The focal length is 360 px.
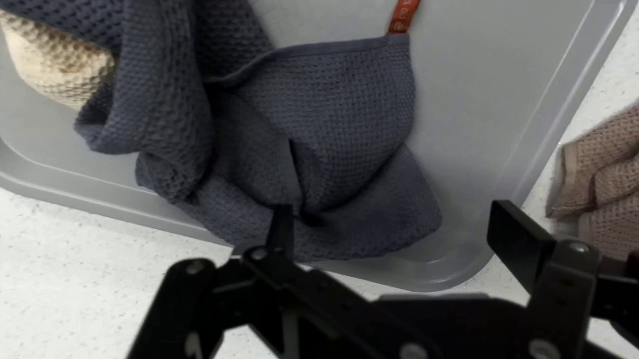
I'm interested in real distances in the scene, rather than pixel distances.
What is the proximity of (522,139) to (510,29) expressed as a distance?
8.4cm

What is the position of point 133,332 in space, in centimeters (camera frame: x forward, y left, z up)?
(33.0, 17.2, -14.2)

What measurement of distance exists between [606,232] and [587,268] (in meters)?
0.239

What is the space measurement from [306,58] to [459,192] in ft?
0.544

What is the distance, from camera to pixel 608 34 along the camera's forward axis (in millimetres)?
250

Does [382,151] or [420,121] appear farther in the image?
[420,121]

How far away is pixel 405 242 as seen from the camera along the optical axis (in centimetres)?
24.7

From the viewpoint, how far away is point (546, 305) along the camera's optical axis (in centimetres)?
8.1

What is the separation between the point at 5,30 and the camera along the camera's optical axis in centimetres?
22.7

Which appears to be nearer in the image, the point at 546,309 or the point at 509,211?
the point at 546,309

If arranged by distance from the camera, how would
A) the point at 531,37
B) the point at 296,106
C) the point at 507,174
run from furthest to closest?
the point at 507,174, the point at 531,37, the point at 296,106

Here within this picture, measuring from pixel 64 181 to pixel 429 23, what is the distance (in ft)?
0.936

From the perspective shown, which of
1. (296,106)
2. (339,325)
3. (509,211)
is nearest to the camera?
(339,325)

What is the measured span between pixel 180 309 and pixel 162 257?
241 mm

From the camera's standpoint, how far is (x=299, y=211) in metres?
0.253

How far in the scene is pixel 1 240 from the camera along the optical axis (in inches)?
11.38

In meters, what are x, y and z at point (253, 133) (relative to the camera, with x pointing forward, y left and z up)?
(0.246, 0.047, 0.028)

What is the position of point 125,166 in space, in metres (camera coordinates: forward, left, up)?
(0.274, 0.148, 0.007)

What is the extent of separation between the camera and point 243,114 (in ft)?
0.795

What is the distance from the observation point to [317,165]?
23.8 centimetres

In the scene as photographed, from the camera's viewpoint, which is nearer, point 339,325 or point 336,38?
point 339,325

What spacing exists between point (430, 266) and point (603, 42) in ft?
0.690

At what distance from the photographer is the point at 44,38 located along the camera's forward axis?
0.611ft
